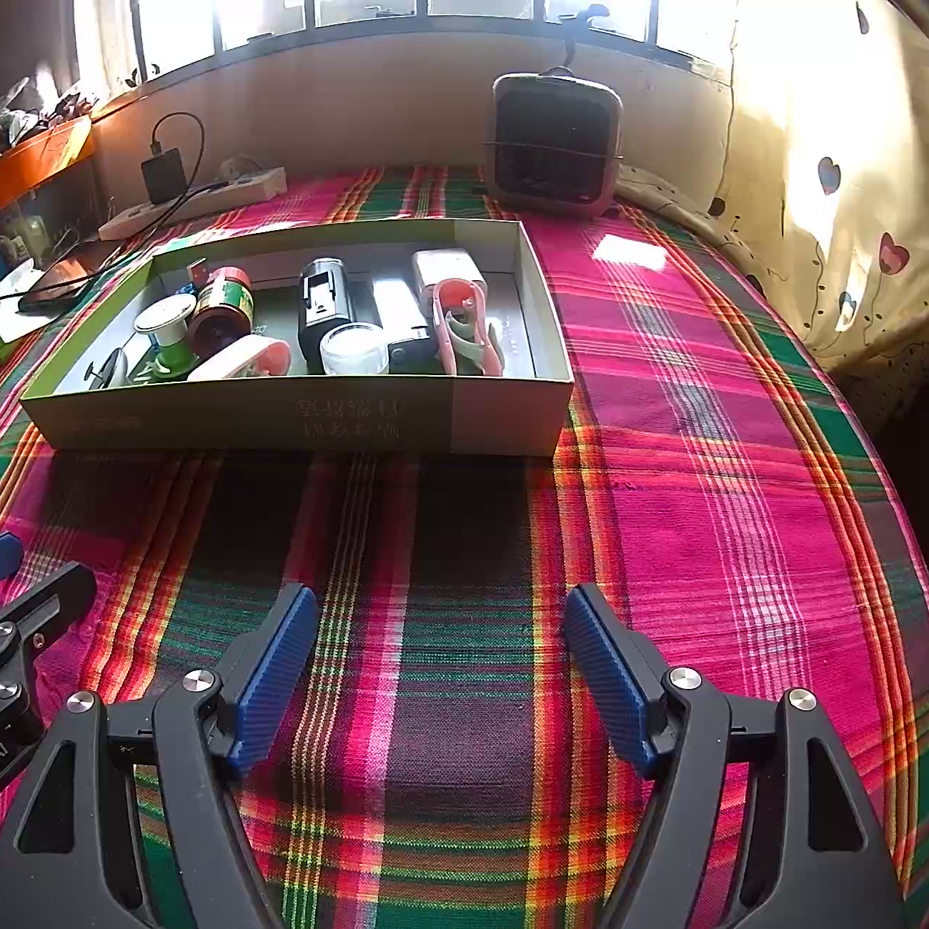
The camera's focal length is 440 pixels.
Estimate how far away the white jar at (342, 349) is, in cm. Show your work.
Real span ≈ 2.7 cm
Edge pixels: (319, 349), (387, 349)
Apparent span = 387 − 319 = 68 px
Distance = focal length × real span ÷ apparent span = 440 × 2.7 ÷ 68 = 17.5 cm
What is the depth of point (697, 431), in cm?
16.5
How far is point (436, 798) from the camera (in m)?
0.089
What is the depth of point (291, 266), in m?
0.237
